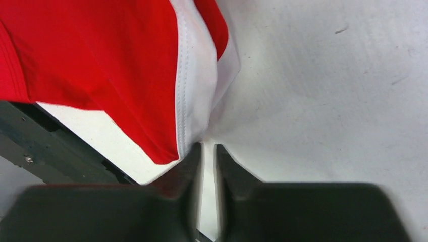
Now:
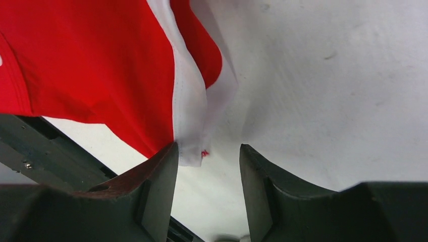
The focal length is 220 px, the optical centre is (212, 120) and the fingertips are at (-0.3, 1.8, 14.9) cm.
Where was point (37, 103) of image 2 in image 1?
[33, 89]
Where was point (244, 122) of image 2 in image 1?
[249, 107]
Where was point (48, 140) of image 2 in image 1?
[49, 133]
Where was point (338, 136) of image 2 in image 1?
[350, 120]
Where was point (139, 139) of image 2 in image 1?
[141, 130]
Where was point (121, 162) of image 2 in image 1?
[122, 154]
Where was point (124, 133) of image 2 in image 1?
[124, 123]
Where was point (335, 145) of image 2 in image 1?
[346, 131]
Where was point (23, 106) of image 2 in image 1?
[20, 92]
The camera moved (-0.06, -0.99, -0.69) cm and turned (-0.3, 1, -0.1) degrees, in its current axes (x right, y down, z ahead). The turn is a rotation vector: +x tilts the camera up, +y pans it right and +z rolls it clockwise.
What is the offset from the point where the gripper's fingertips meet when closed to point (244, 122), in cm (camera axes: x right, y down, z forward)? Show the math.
Same point in image 1: (249, 107)
Lens distortion: small
Corrected for the turn = (249, 107) rotated by (0.3, -1, 0.1) degrees = (245, 106)
Shift in y = 106 − 122 = -16 px
Pixels from centre = 106 − 120 = -14 px
Depth = (focal length × move down − pixels from centre × move ahead) / shift = (220 × (-0.99) − (-14) × (-0.69)) / (-16) = (-217.8 − 9.66) / (-16) = -227.46 / (-16) = 14.2 cm
Right of the camera = (x − centre x) × depth / focal length = (244 − 212) × 14.2 / 220 = 2.1 cm
Down from the camera = (y − centre y) × depth / focal length = (122 − 120) × 14.2 / 220 = 0.1 cm
Offset = (right, down, depth) − fingertips = (2.1, 0.1, 14.2) − (-0.3, 1.8, 14.9) = (2.4, -1.7, -0.7) cm
Would closing now pinch that exact spot? maybe
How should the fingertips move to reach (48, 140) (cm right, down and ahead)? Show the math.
Same point in image 1: (49, 133)
Lens distortion: small
Corrected for the turn = (49, 133) rotated by (0.3, -1, 0.1) degrees = (43, 132)
Shift in y = 132 − 140 = -8 px, too small to triangulate
Depth by eye ≈ 22.5 cm
Right of the camera ≈ -17.0 cm
Down from the camera ≈ 2.1 cm
Offset = (right, down, depth) − fingertips = (-17.0, 2.1, 22.5) − (-0.3, 1.8, 14.9) = (-16.7, 0.3, 7.6) cm
Would closing now pinch that exact spot? no
